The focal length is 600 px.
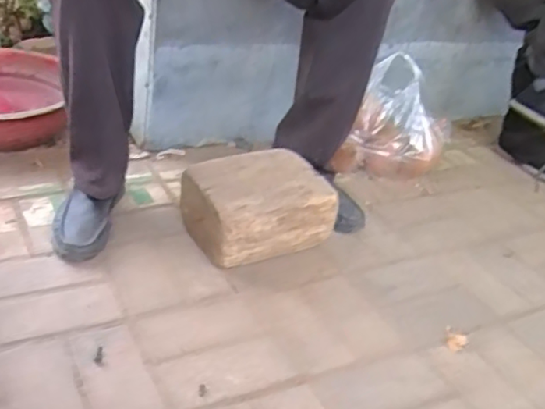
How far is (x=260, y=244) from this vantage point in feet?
3.389

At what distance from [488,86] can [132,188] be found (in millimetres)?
1189

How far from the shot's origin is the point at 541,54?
141.3 cm

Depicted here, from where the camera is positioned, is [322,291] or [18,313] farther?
[322,291]

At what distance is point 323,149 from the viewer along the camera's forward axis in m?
1.167

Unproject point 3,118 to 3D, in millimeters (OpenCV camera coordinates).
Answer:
(-538, -172, 1182)

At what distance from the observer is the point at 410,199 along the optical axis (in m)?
1.362

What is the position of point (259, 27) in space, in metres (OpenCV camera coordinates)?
(-0.030, -0.397, 1.346)

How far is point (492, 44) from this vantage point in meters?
1.783

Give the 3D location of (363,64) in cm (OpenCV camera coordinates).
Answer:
(15.8, -24.3, 104.9)

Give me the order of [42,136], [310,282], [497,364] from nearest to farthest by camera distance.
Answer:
[497,364] < [310,282] < [42,136]

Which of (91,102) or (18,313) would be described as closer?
(18,313)

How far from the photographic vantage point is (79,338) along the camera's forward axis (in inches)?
33.59

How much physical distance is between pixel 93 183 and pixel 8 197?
21.3 centimetres

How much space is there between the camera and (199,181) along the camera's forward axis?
3.462 ft

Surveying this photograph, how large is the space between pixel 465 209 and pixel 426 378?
562 millimetres

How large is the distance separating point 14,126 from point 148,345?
61.3 centimetres

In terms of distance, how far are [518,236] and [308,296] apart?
54.2 cm

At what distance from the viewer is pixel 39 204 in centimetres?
112.0

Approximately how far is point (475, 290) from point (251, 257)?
1.347ft

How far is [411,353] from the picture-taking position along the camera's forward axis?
91.9cm

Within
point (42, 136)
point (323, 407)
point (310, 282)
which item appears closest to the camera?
point (323, 407)

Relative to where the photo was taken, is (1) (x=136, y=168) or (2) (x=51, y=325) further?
(1) (x=136, y=168)
